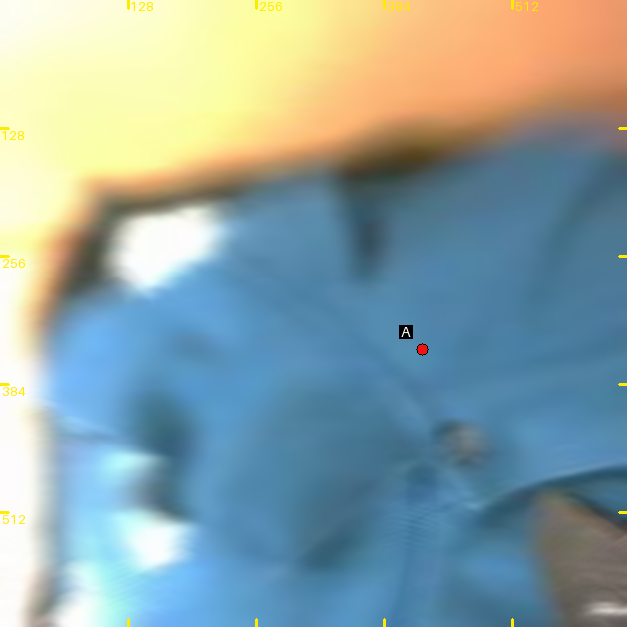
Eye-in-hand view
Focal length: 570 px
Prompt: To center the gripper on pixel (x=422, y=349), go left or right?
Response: right

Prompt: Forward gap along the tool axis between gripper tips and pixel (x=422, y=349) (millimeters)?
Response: 111 millimeters

